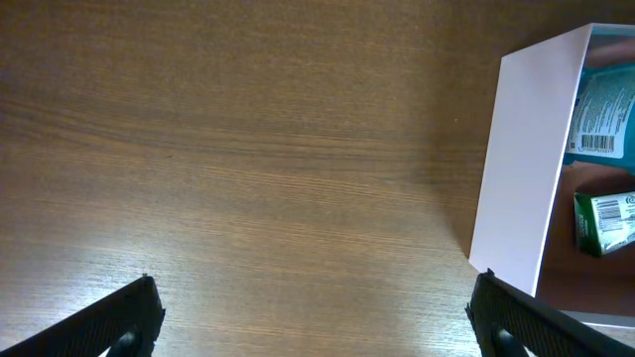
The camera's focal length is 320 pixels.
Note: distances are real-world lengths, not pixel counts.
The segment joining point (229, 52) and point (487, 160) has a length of two hundred fifty-one millimetres.
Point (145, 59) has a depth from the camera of two hundred eighty-six millimetres.
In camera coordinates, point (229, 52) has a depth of two hundred eighty-four millimetres.
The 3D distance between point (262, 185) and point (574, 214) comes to two hundred ninety-five millimetres.
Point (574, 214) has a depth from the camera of three hundred millimetres.
